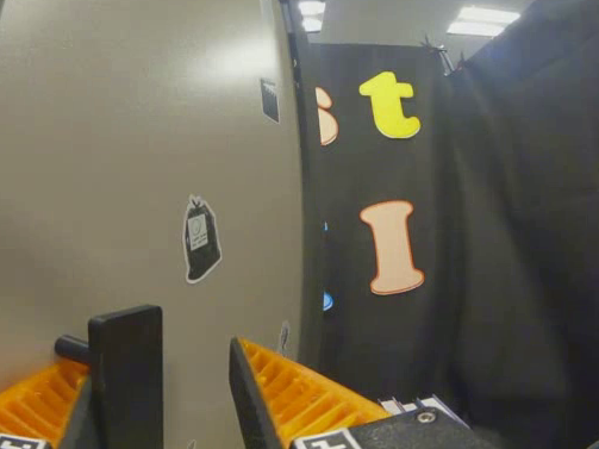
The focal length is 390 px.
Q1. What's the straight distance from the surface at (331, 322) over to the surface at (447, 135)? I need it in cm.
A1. Around 75.7 cm.

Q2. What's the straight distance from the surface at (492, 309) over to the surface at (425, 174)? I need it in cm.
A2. Around 52.0 cm.

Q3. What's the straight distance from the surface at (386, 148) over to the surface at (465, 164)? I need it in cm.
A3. Around 27.3 cm.

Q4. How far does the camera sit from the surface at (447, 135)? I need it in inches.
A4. Close to 47.5 in.

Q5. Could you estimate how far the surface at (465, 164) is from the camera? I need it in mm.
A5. The depth is 1172 mm.

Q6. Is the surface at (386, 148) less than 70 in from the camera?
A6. yes

